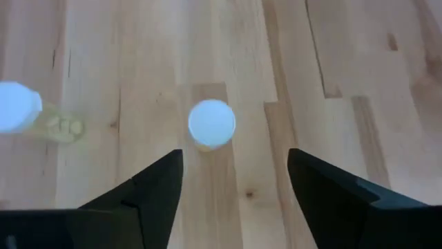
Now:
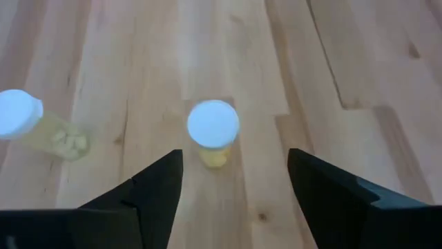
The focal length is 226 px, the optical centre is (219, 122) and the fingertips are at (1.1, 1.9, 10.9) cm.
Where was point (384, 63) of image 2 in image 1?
[365, 54]
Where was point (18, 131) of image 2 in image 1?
[18, 127]
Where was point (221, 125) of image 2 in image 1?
[220, 125]
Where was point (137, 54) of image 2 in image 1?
[125, 30]
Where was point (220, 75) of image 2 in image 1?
[213, 59]
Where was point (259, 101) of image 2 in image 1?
[250, 87]
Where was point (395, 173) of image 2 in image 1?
[363, 160]
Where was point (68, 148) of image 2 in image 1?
[63, 133]
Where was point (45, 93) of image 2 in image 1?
[30, 72]
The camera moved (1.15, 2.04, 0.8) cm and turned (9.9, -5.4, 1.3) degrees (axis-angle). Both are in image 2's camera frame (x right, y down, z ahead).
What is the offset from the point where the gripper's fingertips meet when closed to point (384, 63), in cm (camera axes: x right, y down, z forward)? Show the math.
Match in image 1: (365, 54)
Lens distortion: small
With the camera's turn undone = (365, 54) rotated by (-9.9, 5.4, -1.3) degrees = (389, 88)
Parallax in y = 88 - 63 = 25 px
Pixels from centre = 88 - 122 = -34 px
Depth = (focal length * move down - pixels from centre * move ahead) / parallax = (226 * 2.04 - (-34) * 0.8) / 25 = (461.04 - (-27.2)) / 25 = 488.24 / 25 = 19.5 cm
Right of the camera: about 14.5 cm
Down from the camera: about -5.2 cm
From the fingertips = (right, down, depth) - fingertips = (14.5, -5.2, 19.5) - (1.1, 1.9, 10.9) = (13.4, -7.1, 8.6) cm
Between the fingers? no
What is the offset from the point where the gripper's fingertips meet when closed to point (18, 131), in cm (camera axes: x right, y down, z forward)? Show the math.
Match in image 1: (18, 127)
Lens distortion: small
With the camera's turn undone = (18, 127) rotated by (-9.9, 5.4, -1.3) degrees = (50, 169)
Parallax in y = 169 - 131 = 38 px
Pixels from centre = 169 - 122 = 47 px
Depth = (focal length * move down - pixels from centre * move ahead) / parallax = (226 * 2.04 - 47 * 0.8) / 38 = (461.04 - 37.6) / 38 = 423.44 / 38 = 11.1 cm
Right of the camera: about -10.1 cm
Down from the camera: about 0.5 cm
From the fingertips = (right, down, depth) - fingertips = (-10.1, 0.5, 11.1) - (1.1, 1.9, 10.9) = (-11.2, -1.4, 0.2) cm
Between the fingers? no
